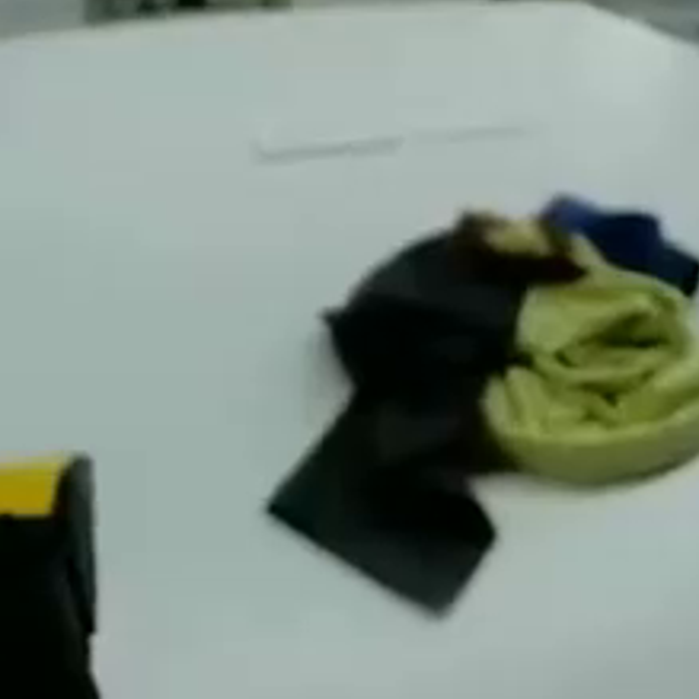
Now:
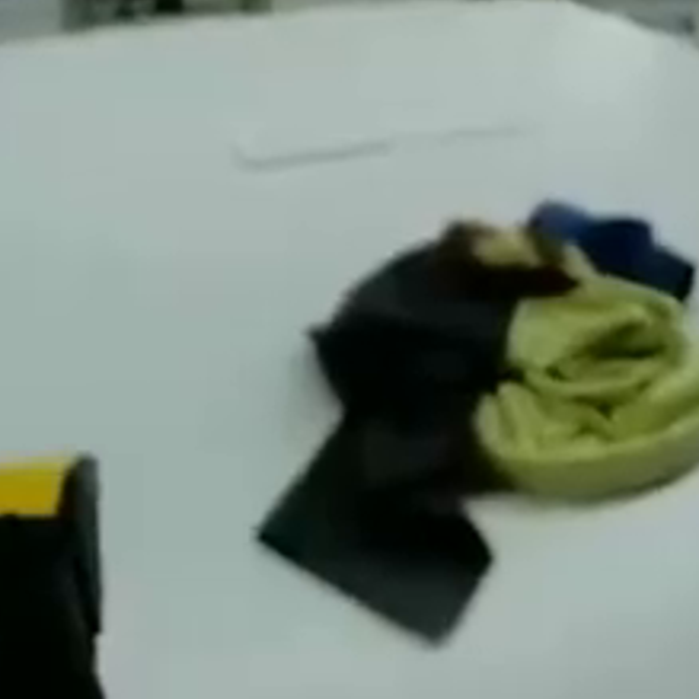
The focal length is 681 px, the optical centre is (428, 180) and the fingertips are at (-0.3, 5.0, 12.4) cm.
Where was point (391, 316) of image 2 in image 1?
[406, 299]
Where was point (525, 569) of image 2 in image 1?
[530, 549]
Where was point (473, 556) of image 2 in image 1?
[479, 534]
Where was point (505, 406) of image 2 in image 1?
[513, 390]
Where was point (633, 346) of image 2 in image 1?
[638, 335]
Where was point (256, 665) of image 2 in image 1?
[263, 635]
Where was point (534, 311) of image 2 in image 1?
[543, 298]
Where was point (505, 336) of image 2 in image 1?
[515, 322]
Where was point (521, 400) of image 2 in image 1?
[529, 384]
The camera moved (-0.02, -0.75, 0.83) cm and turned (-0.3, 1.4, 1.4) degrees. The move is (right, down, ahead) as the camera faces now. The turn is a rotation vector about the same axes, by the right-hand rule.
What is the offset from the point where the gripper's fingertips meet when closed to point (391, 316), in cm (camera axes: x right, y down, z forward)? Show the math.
In image 1: (406, 299)
Lens distortion: small
Without the rotation = (406, 299) rotated by (0.3, -1.4, -1.4) degrees = (392, 296)
Parallax in y = 296 - 316 = -20 px
Pixels from centre = 296 - 180 = 116 px
Depth = (focal length · move down - pixels from centre · move ahead) / parallax = (681 · (-0.75) - 116 · 0.83) / (-20) = (-510.75 - 96.28) / (-20) = -607.03 / (-20) = 30.4 cm
Right of the camera = (x - centre x) · depth / focal length = (391 - 428) · 30.4 / 681 = -1.7 cm
Down from the camera = (y - centre y) · depth / focal length = (316 - 180) · 30.4 / 681 = 6.1 cm
From the fingertips = (right, down, depth) - fingertips = (-1.7, 6.1, 30.4) - (-0.3, 5.0, 12.4) = (-1.4, 1.1, 18.0) cm
Would the fingertips close on that exact spot? no
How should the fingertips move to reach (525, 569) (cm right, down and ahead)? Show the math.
In image 1: (530, 549)
Lens distortion: too large to triangulate
Depth ≈ 22.8 cm
Right of the camera ≈ 3.7 cm
Down from the camera ≈ 14.9 cm
From the fingertips = (right, down, depth) - fingertips = (3.7, 14.9, 22.8) - (-0.3, 5.0, 12.4) = (4.0, 9.9, 10.4) cm
Would the fingertips close on that exact spot? no
